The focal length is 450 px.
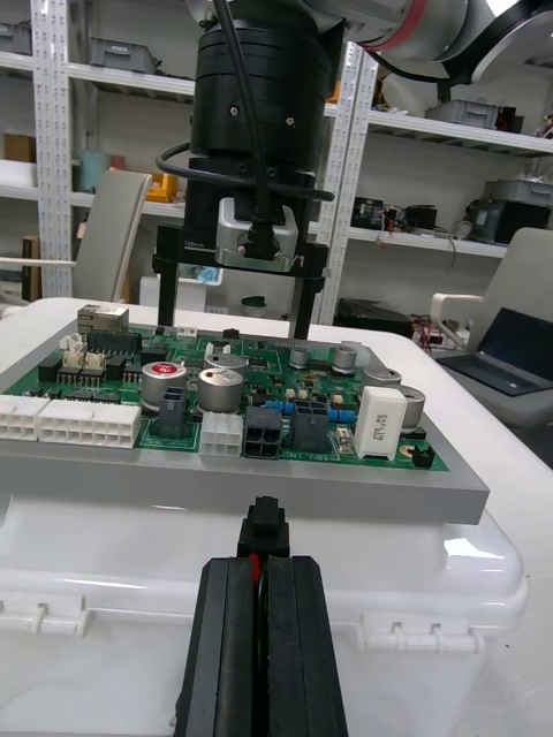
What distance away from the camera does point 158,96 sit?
2.288 meters

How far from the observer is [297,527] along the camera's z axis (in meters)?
0.157

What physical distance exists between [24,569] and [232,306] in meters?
2.693

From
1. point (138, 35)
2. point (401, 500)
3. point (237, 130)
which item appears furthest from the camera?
point (138, 35)

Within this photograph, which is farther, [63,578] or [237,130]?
[237,130]

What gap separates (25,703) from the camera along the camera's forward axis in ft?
0.641

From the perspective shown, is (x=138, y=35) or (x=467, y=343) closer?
(x=467, y=343)

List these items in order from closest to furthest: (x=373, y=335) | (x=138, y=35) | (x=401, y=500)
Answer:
(x=401, y=500)
(x=373, y=335)
(x=138, y=35)

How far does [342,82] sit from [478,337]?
4.519 feet

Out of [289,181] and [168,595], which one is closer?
[168,595]

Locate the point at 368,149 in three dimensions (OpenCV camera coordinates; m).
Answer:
(0.550, -1.260, 2.595)

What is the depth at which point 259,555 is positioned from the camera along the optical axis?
0.106 m

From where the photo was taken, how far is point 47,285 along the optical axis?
2.319m

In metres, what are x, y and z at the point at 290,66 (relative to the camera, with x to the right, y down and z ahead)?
(0.011, -0.176, 0.261)

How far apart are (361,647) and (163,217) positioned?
97.48 inches

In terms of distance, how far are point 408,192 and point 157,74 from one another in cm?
152.3

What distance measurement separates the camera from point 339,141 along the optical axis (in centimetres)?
219.9

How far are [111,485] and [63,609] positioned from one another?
55mm

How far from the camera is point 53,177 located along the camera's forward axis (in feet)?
7.054

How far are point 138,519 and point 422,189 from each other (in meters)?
2.936

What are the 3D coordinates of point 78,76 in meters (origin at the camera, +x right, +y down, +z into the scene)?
(-0.871, -1.308, 2.009)

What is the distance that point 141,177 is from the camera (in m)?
1.014

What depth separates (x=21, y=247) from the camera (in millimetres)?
2548
